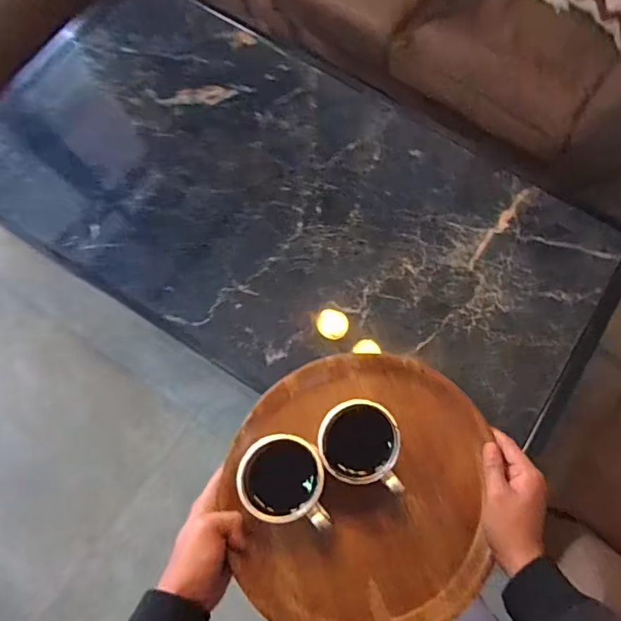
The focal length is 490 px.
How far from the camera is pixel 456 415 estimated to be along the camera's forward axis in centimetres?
53.1

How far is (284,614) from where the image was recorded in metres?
0.490

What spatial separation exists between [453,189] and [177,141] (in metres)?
0.566

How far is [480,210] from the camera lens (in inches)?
36.48

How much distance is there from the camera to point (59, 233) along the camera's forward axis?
1040mm

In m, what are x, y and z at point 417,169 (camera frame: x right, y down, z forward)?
(0.222, -0.280, 0.979)

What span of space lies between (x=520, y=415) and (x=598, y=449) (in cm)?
28.6

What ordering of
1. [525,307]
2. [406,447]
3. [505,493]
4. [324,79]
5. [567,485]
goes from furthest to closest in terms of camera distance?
1. [324,79]
2. [567,485]
3. [525,307]
4. [406,447]
5. [505,493]

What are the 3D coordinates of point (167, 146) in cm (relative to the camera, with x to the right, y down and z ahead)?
(-27.3, -32.6, 107.3)

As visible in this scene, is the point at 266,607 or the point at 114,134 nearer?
the point at 266,607

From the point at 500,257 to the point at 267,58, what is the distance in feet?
2.157

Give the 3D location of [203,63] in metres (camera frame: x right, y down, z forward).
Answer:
(-0.213, -0.521, 1.129)

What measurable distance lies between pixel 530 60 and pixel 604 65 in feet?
0.695

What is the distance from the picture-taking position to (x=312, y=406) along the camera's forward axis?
55.4 cm

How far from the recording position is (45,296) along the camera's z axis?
5.250 feet

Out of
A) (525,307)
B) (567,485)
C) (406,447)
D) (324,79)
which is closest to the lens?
(406,447)

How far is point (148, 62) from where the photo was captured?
3.710 feet

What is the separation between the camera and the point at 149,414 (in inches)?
56.73

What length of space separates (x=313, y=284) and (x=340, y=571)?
52.1 centimetres

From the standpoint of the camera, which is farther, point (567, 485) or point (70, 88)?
point (70, 88)

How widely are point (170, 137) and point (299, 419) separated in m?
0.753

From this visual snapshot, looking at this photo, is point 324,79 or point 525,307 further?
point 324,79

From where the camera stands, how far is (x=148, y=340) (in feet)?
4.692
